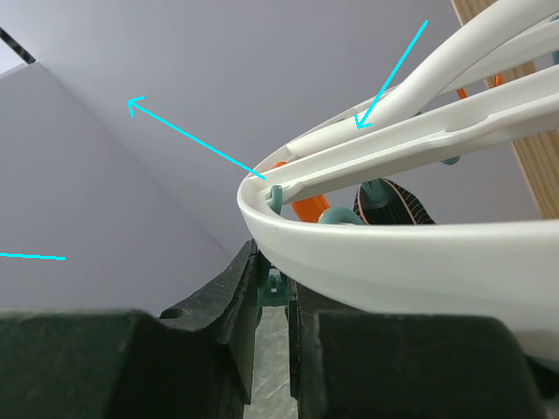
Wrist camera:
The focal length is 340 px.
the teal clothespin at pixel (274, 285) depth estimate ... 0.13 m.
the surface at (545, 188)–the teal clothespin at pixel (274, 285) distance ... 0.46 m.
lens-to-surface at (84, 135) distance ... 0.90 m.
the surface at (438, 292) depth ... 0.07 m.
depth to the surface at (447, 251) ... 0.06 m.
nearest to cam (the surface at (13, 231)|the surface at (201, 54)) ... The surface at (201, 54).
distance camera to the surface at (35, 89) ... 0.85 m.
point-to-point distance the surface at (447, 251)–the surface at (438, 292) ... 0.01 m.
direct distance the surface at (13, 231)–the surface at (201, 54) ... 0.58 m.
